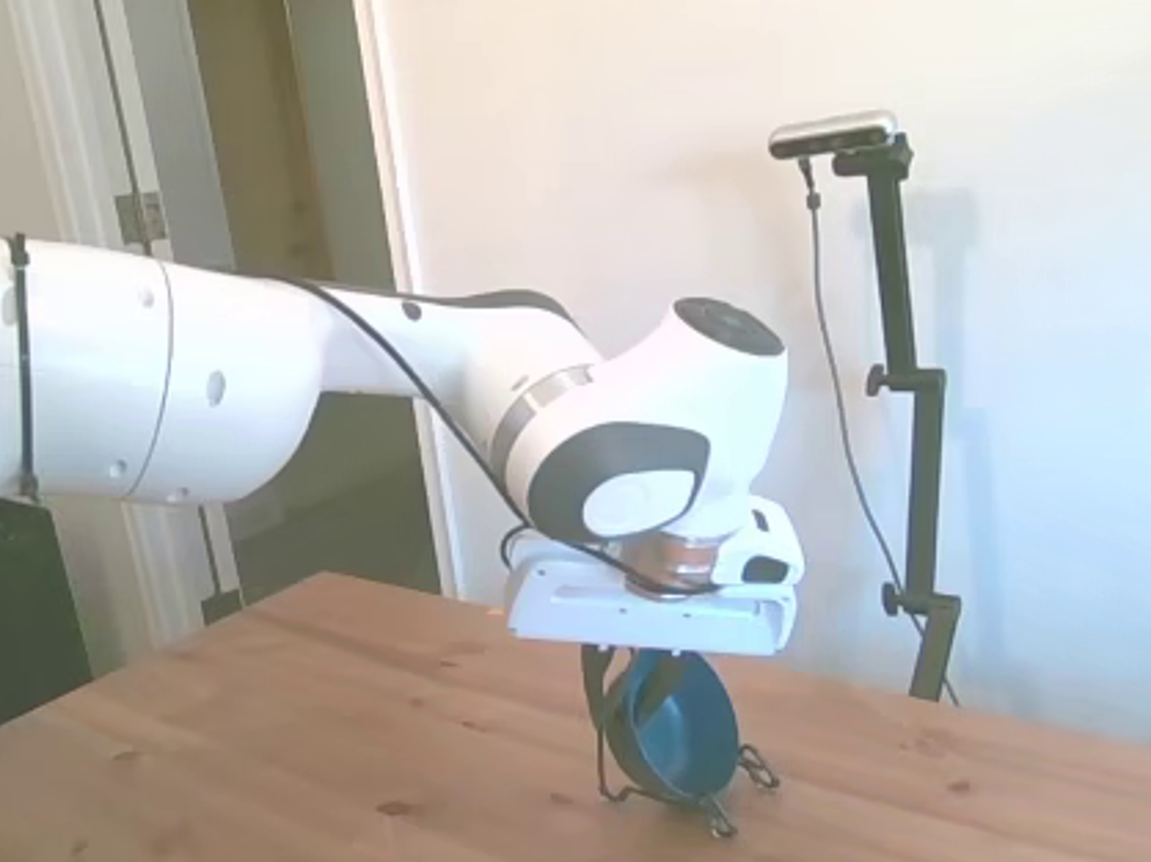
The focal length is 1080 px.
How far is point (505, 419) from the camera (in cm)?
60.7
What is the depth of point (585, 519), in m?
0.590
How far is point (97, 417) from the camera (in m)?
0.428
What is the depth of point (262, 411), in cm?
46.8
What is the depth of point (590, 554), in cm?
70.7
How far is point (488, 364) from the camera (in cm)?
63.5
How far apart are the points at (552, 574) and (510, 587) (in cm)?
3.5
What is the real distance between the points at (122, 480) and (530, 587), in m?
0.329
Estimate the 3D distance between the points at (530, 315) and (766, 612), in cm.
26.2
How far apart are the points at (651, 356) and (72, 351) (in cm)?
31.0
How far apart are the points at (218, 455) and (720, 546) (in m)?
0.335
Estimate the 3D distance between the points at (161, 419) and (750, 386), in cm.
32.4
